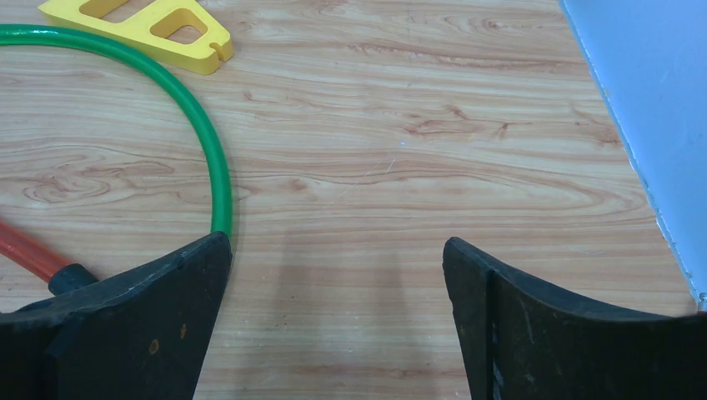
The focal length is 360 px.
> How far does the yellow triangle lie from the point of view of this shot?
approx. 25.8 cm
> how much to nudge the hand left or right for the yellow triangle
left: 14.3 cm
